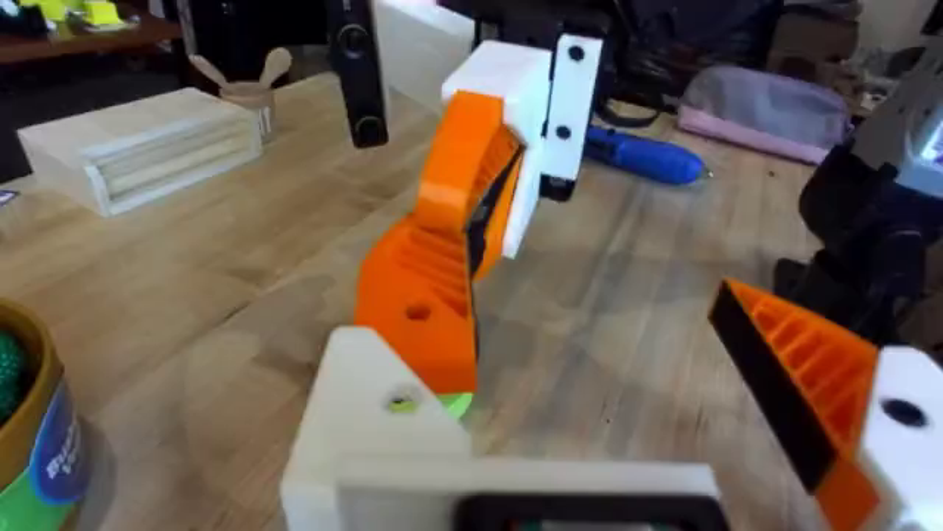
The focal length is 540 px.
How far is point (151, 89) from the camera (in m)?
2.970
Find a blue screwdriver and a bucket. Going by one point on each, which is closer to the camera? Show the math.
Blue screwdriver: at (656, 160), depth ≈ 66.8 cm
Bucket: at (44, 462), depth ≈ 23.2 cm
Comparison: 23.2 < 66.8
Closer to the camera: bucket
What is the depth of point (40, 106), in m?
2.632
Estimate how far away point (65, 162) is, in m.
0.488
